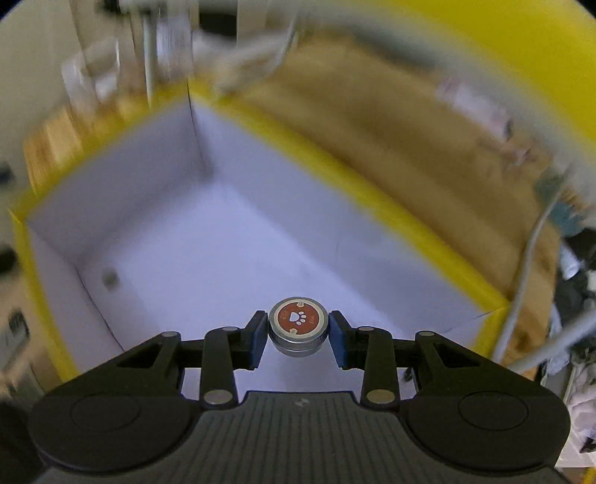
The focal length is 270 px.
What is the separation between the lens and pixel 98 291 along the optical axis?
21.9 centimetres

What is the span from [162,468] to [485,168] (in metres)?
0.494

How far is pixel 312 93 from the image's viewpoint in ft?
1.256

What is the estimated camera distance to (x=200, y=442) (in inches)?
1.60

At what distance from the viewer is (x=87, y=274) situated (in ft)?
0.731

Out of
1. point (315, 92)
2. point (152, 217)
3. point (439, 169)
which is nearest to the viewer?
point (152, 217)

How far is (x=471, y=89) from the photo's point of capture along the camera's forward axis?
0.467 meters

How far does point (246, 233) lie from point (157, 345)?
18.6 cm

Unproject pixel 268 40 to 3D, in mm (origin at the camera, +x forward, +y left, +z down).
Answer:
(427, 62, -420)

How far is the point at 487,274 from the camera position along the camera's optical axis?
0.902 feet

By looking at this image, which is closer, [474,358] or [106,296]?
[474,358]

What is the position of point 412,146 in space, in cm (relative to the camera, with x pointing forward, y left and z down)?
(35.2, -16.2, -15.0)

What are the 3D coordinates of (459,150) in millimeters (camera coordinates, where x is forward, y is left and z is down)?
(368, -255, -162)

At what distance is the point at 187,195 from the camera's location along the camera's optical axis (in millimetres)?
269

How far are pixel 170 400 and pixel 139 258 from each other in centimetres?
22.7

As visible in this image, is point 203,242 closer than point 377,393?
No

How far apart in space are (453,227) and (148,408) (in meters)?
0.340

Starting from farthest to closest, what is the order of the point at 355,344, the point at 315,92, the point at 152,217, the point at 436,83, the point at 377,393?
1. the point at 436,83
2. the point at 315,92
3. the point at 152,217
4. the point at 355,344
5. the point at 377,393

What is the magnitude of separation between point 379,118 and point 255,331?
1.256 ft

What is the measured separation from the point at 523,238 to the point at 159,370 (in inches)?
17.62

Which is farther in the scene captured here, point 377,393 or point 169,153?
point 169,153

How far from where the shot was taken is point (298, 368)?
0.213 m

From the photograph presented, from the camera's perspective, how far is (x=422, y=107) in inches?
16.14
